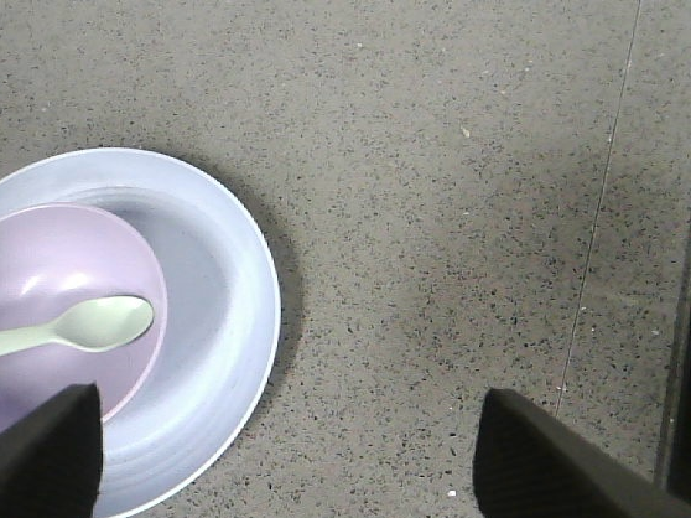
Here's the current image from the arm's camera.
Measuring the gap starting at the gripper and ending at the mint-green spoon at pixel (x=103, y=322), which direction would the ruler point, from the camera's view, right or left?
left

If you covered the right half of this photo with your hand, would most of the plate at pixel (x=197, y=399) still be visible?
yes

